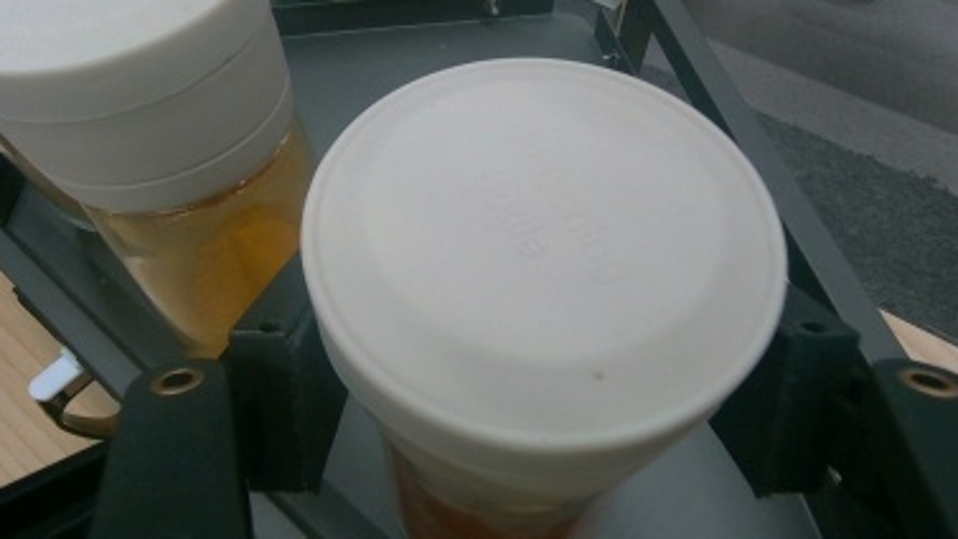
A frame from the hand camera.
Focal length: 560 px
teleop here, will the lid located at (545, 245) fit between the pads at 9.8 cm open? Yes.
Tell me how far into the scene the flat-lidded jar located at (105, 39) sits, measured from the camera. The depth is 8.3 cm.
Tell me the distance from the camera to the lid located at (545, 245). Estimated at 6.3 cm.
